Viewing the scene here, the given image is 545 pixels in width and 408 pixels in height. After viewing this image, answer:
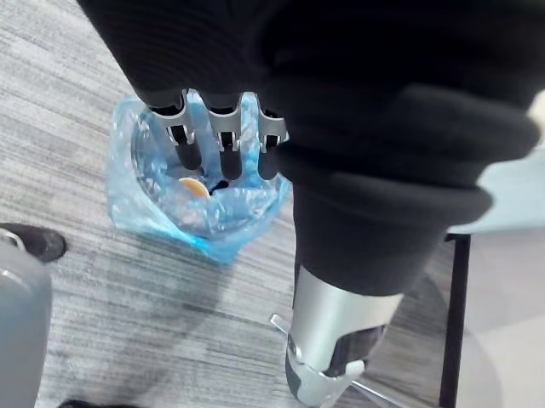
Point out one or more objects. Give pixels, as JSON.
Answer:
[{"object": "bin", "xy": [170, 221]}]

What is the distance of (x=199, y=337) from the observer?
1.756 ft

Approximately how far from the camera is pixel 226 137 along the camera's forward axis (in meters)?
0.148

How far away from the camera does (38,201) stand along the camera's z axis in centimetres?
44.4

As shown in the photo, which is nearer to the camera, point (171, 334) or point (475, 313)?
point (171, 334)

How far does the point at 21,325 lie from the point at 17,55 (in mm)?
551

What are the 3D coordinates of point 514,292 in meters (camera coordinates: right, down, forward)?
(0.730, 0.248, 0.792)

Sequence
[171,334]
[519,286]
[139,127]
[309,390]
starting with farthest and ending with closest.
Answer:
[519,286]
[171,334]
[139,127]
[309,390]

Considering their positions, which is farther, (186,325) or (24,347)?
(186,325)

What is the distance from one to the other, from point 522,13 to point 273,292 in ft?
2.072

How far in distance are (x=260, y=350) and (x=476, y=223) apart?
59.8 cm

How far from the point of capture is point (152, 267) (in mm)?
514

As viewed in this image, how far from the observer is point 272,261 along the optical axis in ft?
2.078

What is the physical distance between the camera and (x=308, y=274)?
0.269 feet

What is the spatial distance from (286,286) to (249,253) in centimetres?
12.8

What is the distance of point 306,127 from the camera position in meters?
0.058

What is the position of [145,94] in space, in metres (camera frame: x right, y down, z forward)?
(-0.048, -0.042, 0.093)

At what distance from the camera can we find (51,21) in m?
0.485
